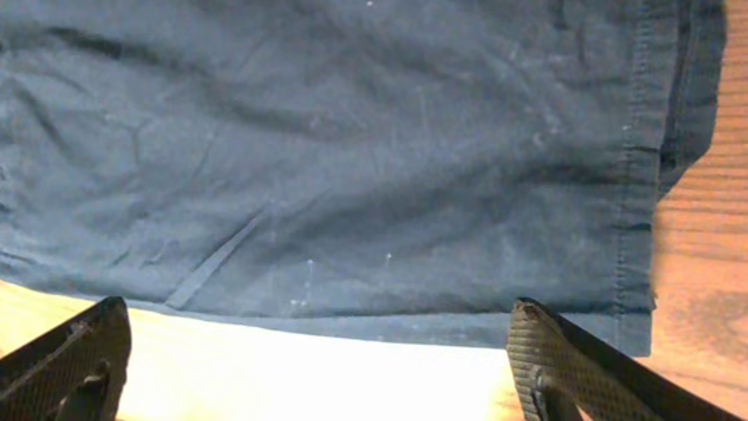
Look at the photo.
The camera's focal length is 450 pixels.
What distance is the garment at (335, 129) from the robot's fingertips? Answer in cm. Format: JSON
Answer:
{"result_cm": 15.8}
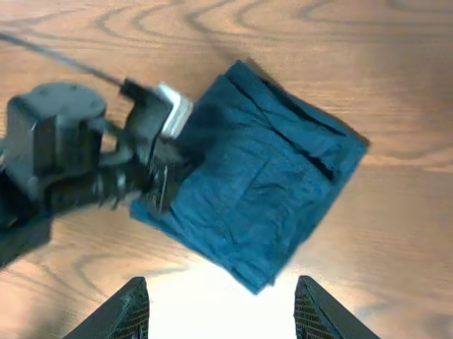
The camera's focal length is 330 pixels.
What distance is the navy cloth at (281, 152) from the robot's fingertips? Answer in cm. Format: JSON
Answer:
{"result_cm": 39.7}
